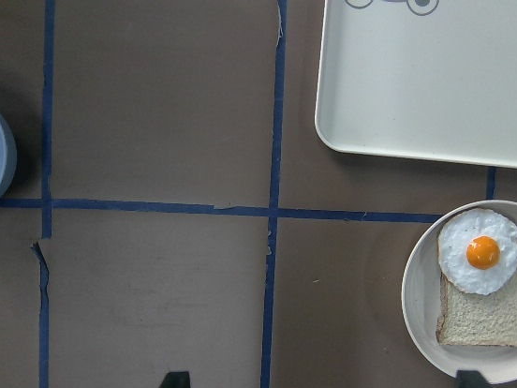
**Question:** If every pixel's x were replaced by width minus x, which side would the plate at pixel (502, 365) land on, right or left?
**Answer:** Left

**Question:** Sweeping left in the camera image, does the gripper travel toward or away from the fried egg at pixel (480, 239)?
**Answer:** Away from

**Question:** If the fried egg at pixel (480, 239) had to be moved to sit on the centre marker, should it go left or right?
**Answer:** Left

